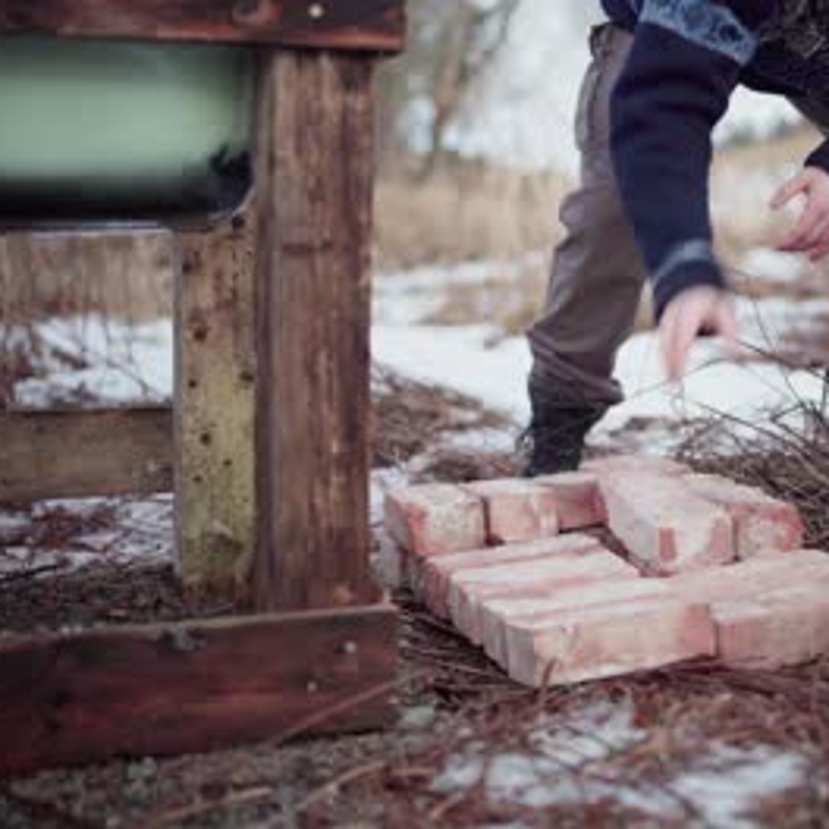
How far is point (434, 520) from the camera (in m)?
2.281
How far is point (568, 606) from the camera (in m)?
1.926
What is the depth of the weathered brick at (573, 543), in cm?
219.3
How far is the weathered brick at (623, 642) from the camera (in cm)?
183.1
